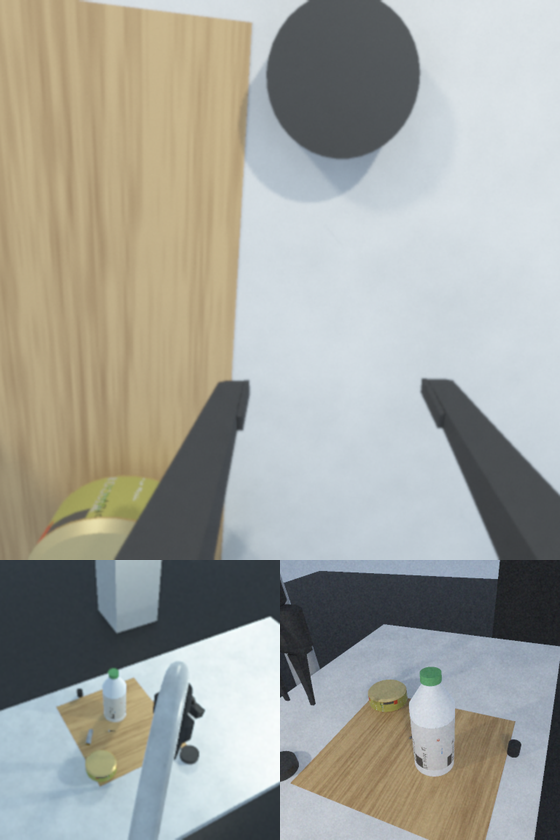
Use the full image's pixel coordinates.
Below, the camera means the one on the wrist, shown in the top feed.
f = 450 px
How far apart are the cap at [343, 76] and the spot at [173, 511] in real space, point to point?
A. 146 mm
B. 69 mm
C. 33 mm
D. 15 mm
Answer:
A.
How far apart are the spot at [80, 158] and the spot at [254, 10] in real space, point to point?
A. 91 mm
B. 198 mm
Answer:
A.
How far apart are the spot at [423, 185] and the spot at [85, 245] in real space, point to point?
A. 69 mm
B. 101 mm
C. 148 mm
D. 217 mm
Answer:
C.
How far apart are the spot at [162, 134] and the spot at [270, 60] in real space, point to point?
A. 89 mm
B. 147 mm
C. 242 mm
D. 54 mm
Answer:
D.
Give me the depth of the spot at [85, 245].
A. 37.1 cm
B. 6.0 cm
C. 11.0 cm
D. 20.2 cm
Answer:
D.
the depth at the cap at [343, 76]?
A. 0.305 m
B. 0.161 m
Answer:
B.
